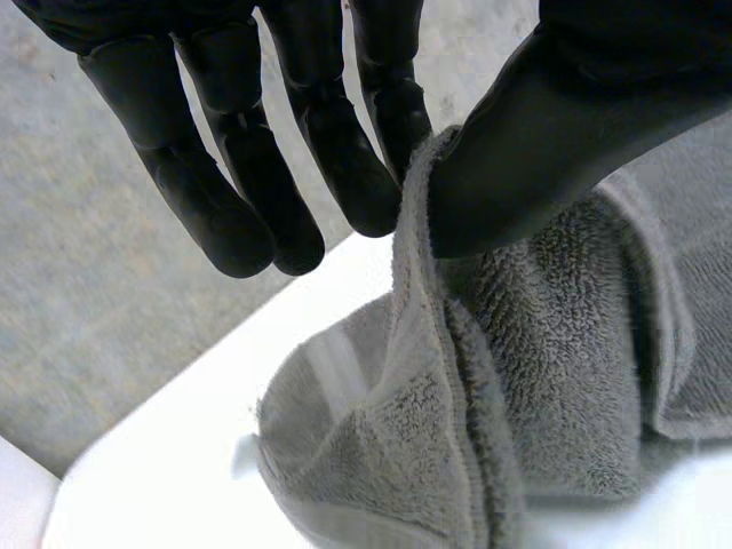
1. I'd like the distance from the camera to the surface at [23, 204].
519mm
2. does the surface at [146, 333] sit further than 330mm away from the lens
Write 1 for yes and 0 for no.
1
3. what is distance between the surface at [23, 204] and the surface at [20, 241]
45mm
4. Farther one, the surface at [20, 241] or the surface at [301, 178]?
The surface at [301, 178]
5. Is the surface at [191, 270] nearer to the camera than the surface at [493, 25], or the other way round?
The surface at [191, 270]
